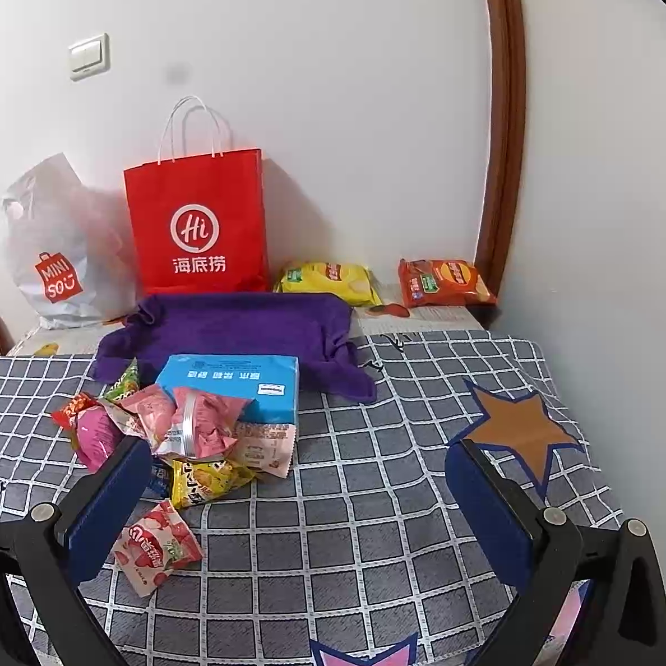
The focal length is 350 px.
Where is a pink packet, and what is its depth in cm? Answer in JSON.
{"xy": [159, 544], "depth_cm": 22.8}
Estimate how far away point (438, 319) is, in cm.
58.0
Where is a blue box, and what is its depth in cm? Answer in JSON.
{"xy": [268, 380], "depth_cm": 34.9}
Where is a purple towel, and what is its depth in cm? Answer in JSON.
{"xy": [306, 327], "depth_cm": 53.4}
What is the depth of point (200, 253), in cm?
55.1
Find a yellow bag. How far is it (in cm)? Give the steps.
Pixel: (349, 281)
Opposite edges: (283, 272), (372, 288)
Span in the image = sqrt((372 - 283)**2 + (288 - 272)**2) = 90 px
Real span ~ 16.4 cm
Depth = focal length * real span / span in the image = 350 * 16.4 / 90 = 63.8 cm
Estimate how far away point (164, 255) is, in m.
0.552
